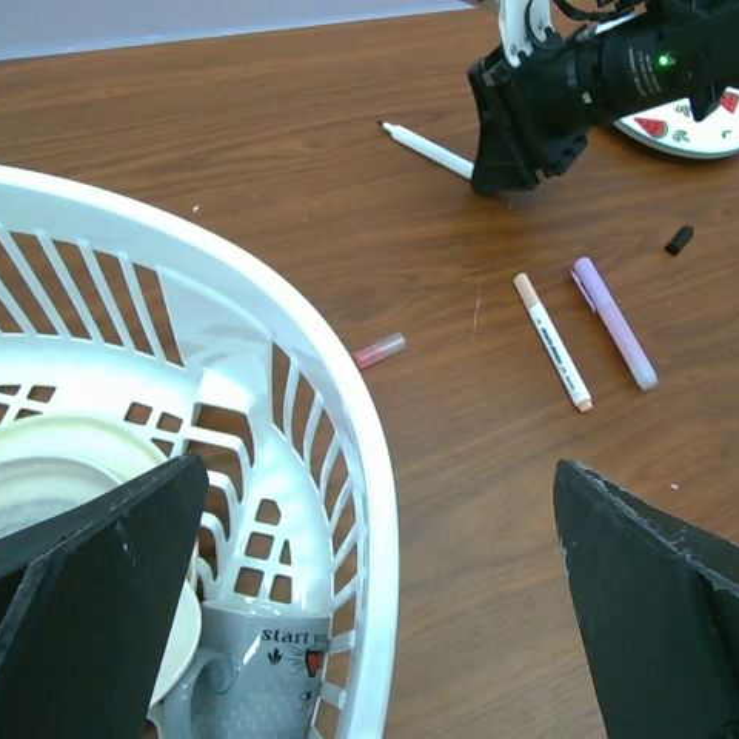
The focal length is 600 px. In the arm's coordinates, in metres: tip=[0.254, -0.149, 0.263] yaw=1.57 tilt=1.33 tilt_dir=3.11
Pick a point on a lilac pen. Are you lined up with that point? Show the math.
Lilac pen: at (590, 284)
Spot straight below the gripper: (360, 552)
Gap right in the image ≈ 0.182 m
Gap up in the image ≈ 0.239 m
Image right, in the arm's axes = (cos(yaw), sin(yaw)) = (cos(1.57), sin(1.57)) = (0.001, 1.000)
Image up, in the arm's axes = (-sin(yaw), cos(yaw)) = (-1.000, 0.001)
Move = gap right × image right + gap up × image up = 0.182 × (0.001, 1.000) + 0.239 × (-1.000, 0.001) = (-0.239, 0.182) m
Target = tip + move = (0.254, -0.149) + (-0.239, 0.182) = (0.015, 0.033) m
Length of the move = √((-0.239)² + 0.182²) = 0.300 m
Lined up (within 0.02 m)? 0.300 ≥ 0.02, so no
